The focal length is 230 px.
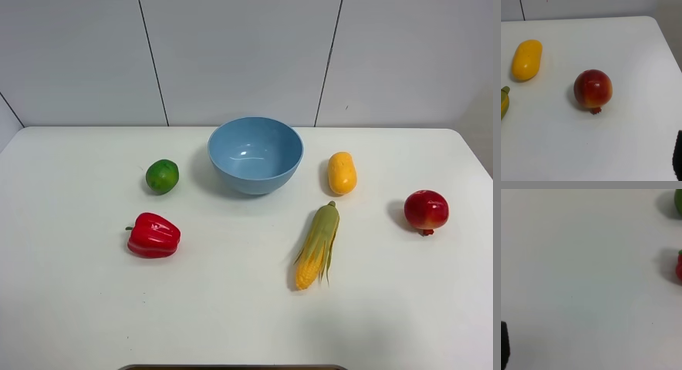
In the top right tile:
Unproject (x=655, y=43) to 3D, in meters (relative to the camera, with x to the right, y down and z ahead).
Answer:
(0.172, -0.129, 0.636)

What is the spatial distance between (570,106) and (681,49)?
62.1 centimetres

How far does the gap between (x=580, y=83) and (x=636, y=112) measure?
0.133 meters

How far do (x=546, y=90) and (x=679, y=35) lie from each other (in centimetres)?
58.3

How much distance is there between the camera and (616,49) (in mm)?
616

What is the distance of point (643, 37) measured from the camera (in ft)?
2.133

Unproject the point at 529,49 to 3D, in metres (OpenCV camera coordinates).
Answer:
(-0.142, -0.093, 0.521)

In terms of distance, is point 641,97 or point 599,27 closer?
point 641,97

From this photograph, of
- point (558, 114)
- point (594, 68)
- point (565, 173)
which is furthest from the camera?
point (594, 68)

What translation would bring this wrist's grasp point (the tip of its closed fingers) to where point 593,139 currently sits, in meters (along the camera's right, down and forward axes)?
(0.007, 0.063, 0.316)

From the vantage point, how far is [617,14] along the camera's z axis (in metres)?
0.717

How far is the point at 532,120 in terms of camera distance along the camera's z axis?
1.509ft

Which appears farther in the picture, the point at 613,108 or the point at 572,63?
the point at 572,63

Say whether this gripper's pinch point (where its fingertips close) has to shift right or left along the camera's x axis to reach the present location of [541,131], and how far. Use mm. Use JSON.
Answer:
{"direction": "left", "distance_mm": 95}

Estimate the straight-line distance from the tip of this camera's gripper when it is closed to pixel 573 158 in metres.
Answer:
0.305

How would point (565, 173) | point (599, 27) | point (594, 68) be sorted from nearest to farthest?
point (565, 173) < point (594, 68) < point (599, 27)

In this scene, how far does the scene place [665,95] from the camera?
514 mm

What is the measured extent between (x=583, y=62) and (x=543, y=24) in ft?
0.669

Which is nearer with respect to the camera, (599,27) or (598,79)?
(598,79)

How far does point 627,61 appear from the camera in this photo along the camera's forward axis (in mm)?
584

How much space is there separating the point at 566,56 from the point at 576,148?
0.260 metres

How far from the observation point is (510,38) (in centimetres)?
63.4

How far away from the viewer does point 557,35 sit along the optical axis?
65.0 centimetres

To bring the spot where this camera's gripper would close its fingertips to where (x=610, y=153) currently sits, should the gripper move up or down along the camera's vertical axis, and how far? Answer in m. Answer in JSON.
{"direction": "down", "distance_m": 0.084}

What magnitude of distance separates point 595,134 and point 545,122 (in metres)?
0.104

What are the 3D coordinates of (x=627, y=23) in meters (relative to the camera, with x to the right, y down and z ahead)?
(0.109, -0.200, 0.696)

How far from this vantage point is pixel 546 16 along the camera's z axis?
27.16 inches
